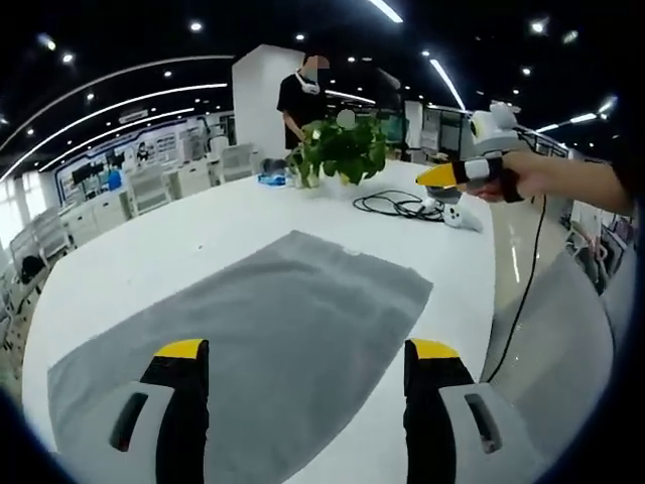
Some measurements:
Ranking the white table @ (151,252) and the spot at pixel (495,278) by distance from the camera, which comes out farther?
the white table @ (151,252)
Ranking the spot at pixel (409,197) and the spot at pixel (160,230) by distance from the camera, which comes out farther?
the spot at pixel (409,197)
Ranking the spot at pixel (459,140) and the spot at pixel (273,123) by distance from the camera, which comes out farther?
the spot at pixel (459,140)
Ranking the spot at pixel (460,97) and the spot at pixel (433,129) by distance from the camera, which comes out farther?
the spot at pixel (433,129)
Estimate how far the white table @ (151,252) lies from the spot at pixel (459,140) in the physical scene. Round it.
about 22 ft
